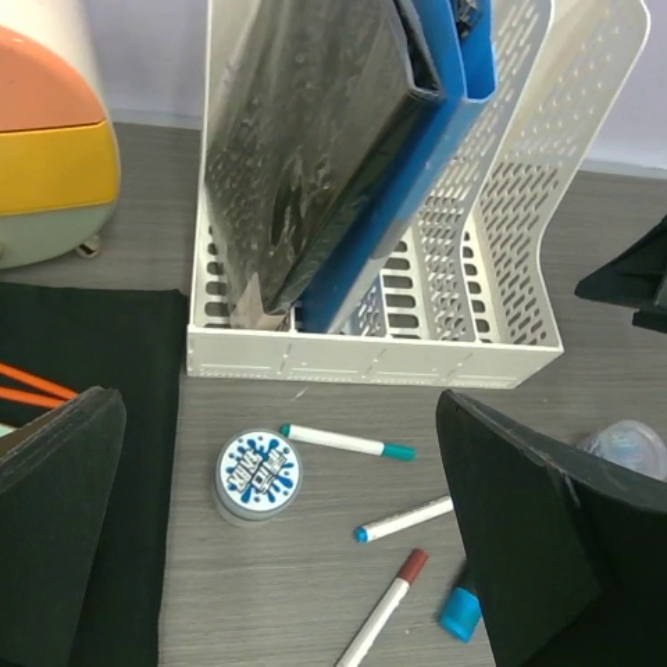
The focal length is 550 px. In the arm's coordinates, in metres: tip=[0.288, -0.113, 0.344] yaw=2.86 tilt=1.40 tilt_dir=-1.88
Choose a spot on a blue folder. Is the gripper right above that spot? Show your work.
Blue folder: at (343, 278)
Going straight down, the gripper lands at: (207, 561)
Gap right in the picture ≈ 0.075 m
Gap up in the picture ≈ 0.170 m
Picture right, in the arm's axes = (cos(yaw), sin(yaw)) = (cos(2.86), sin(2.86)) = (-0.961, 0.278)
Picture up, in the arm's axes = (-sin(yaw), cos(yaw)) = (-0.278, -0.961)
Move = gap right · picture right + gap up · picture up = 0.075 · (-0.961, 0.278) + 0.170 · (-0.278, -0.961) = (-0.119, -0.143) m
Goal = tip + move = (0.288, -0.113) + (-0.119, -0.143) = (0.169, -0.256) m
Length of the move = √((-0.119)² + (-0.143)²) = 0.186 m
Lined up (within 0.02 m)? 0.186 ≥ 0.02, so no
